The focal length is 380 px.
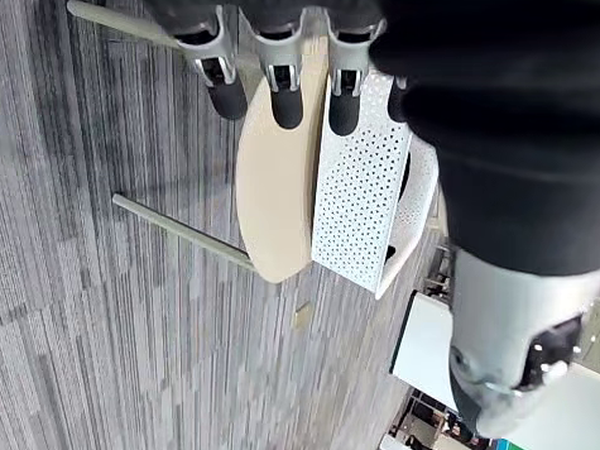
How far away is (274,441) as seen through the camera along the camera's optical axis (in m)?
2.176

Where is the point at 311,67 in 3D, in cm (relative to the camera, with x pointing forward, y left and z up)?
(50.9, -1.6, 21.4)

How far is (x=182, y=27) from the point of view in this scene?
0.093 meters

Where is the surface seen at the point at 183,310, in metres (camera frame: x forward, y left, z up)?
(1.142, 0.332, -0.245)

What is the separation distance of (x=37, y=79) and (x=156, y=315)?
639 mm

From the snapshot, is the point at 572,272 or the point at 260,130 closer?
the point at 572,272

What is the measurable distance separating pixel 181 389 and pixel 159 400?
0.083 metres

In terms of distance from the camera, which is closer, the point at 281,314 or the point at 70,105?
the point at 70,105

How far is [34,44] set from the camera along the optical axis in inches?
24.58

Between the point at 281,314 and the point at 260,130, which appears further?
the point at 281,314

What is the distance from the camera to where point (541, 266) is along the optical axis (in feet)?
0.193

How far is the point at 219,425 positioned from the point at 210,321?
0.582m

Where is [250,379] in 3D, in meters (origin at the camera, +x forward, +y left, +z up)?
(1.659, 0.203, -0.650)

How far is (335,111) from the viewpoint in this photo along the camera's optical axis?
0.501ft

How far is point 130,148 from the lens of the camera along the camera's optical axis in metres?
0.823

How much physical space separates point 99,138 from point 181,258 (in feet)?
1.295

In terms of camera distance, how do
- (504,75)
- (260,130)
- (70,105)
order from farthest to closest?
(70,105) → (260,130) → (504,75)

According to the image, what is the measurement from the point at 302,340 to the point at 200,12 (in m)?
1.991

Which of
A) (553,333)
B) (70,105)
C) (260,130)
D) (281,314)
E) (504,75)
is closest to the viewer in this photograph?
(504,75)

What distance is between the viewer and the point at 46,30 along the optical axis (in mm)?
627

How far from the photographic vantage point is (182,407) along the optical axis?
133.7 cm

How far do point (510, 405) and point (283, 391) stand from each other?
2.079 metres

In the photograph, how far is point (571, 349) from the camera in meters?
0.074
